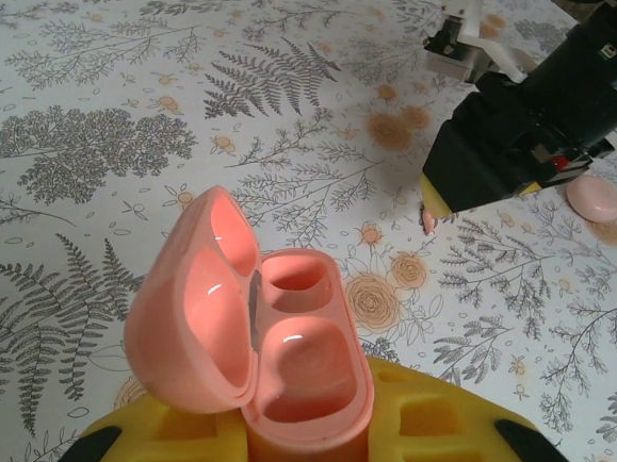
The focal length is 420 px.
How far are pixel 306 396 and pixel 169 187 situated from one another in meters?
0.247

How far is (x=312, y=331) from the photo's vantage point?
80 mm

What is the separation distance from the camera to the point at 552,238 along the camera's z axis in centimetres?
36.3

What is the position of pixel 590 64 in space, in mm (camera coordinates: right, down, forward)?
(147, -87, 215)

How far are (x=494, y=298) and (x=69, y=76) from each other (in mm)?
371

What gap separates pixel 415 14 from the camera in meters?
0.516

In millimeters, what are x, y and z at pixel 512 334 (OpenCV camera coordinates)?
(146, 74, 300)

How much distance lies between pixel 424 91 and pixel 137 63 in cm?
28.0

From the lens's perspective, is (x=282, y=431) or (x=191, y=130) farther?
(x=191, y=130)

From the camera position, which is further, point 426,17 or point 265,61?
point 426,17

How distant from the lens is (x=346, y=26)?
46.1 cm

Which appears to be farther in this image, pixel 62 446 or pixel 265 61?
pixel 265 61

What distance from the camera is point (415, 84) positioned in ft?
1.422

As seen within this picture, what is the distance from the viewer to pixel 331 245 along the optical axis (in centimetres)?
29.9

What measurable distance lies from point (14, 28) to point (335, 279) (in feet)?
1.265

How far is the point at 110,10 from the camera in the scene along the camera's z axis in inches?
14.69

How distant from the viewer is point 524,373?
0.286m

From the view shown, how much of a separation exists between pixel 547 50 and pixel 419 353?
499 millimetres

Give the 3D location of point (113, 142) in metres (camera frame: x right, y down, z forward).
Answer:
(-0.142, -0.065, 0.297)

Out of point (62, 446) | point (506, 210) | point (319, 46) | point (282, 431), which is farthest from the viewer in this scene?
point (319, 46)

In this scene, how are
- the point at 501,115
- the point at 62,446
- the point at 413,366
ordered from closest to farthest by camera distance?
the point at 62,446 → the point at 501,115 → the point at 413,366

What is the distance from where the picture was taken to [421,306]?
0.958ft

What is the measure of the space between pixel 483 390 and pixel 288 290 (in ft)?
0.756
